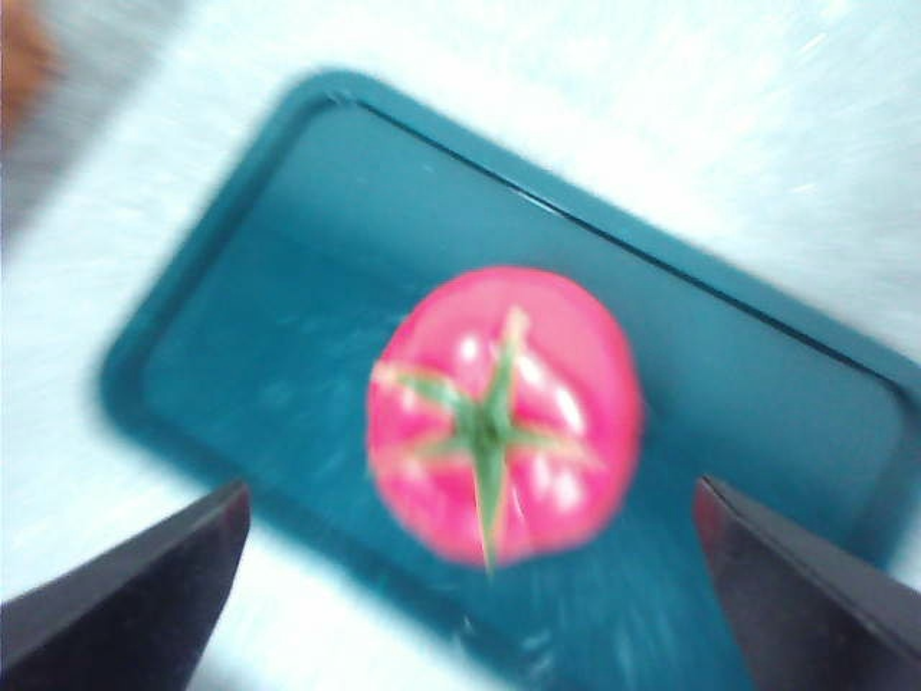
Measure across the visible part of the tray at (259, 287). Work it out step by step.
Actual span: about 15.2 cm
Edge pixels: (416, 611), (626, 214)
Span in pixels = sqrt((626 - 416)^2 + (611 - 214)^2) = 449 px
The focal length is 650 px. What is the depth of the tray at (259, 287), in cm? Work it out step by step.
Distance from the camera = focal length * actual span / span in pixels = 650 * 15.2 / 449 = 22.0 cm
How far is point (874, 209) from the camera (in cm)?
22.9
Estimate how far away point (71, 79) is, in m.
0.255
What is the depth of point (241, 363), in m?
0.230
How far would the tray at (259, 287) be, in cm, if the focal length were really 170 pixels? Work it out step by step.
Distance from the camera = focal length * actual span / span in pixels = 170 * 15.2 / 449 = 5.8 cm
